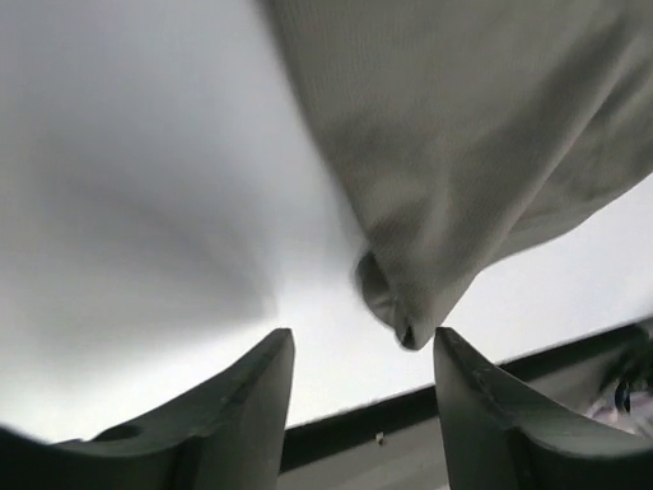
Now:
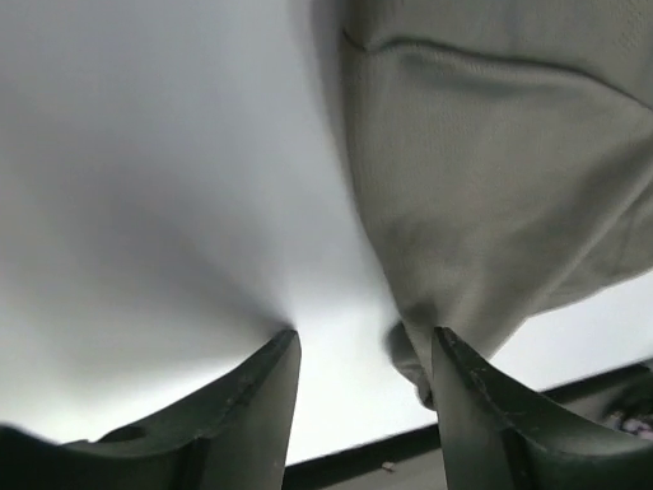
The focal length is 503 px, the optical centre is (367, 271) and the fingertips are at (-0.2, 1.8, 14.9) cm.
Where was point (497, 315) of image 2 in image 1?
[468, 236]
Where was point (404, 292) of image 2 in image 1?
[366, 207]
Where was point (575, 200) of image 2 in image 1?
[542, 102]
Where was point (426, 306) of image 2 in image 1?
[394, 223]
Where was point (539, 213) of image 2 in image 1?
[504, 117]
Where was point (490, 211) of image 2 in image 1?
[452, 115]
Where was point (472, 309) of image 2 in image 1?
[443, 230]
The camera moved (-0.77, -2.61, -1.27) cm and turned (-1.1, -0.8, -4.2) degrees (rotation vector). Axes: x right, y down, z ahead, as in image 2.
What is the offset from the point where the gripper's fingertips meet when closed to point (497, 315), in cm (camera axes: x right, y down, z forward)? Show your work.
Match in image 1: (468, 236)
Lens distortion: small
With the camera's turn undone = (468, 236) rotated by (1.1, 0.8, 4.2) degrees = (478, 234)
Disparity in y = 234 - 315 = -81 px
Pixels from centre = 234 - 271 = -37 px
Depth = (focal length * move down - pixels from centre * move ahead) / disparity = (503 * (-2.61) - (-37) * (-1.27)) / (-81) = (-1312.83 - 46.99) / (-81) = -1359.82 / (-81) = 16.8 cm
Right of the camera = (x - centre x) * depth / focal length = (497 - 367) * 16.8 / 503 = 4.3 cm
Down from the camera = (y - centre y) * depth / focal length = (315 - 271) * 16.8 / 503 = 1.5 cm
Offset = (right, down, depth) - fingertips = (4.3, 1.5, 16.8) - (-0.2, 1.8, 14.9) = (4.5, -0.3, 1.9) cm
Between the fingers? maybe
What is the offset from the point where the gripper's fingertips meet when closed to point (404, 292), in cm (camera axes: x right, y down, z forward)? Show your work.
Match in image 1: (366, 207)
Lens distortion: small
With the camera's turn undone = (366, 207) rotated by (1.1, 0.8, 4.2) degrees = (378, 198)
Disparity in y = 198 - 292 = -94 px
Pixels from centre = 198 - 271 = -73 px
Depth = (focal length * move down - pixels from centre * move ahead) / disparity = (503 * (-2.61) - (-73) * (-1.27)) / (-94) = (-1312.83 - 92.71) / (-94) = -1405.54 / (-94) = 15.0 cm
Right of the camera = (x - centre x) * depth / focal length = (404 - 367) * 15.0 / 503 = 1.1 cm
Down from the camera = (y - centre y) * depth / focal length = (292 - 271) * 15.0 / 503 = 0.6 cm
Offset = (right, down, depth) - fingertips = (1.1, 0.6, 15.0) - (-0.2, 1.8, 14.9) = (1.3, -1.2, 0.1) cm
Between the fingers? maybe
